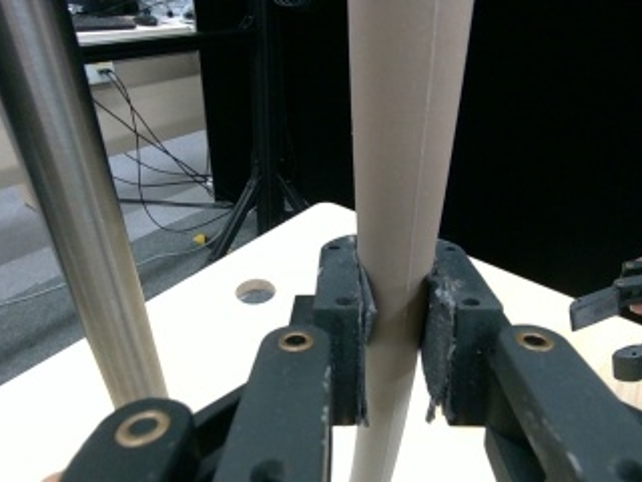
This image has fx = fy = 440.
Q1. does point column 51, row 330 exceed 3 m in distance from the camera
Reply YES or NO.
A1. NO

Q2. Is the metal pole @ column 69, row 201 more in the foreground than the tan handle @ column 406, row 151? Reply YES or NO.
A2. NO

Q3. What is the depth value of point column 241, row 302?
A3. 53.2 cm

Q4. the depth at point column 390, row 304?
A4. 8.9 cm

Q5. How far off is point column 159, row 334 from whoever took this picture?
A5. 48.2 cm

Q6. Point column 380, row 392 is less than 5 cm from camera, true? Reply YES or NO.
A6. NO

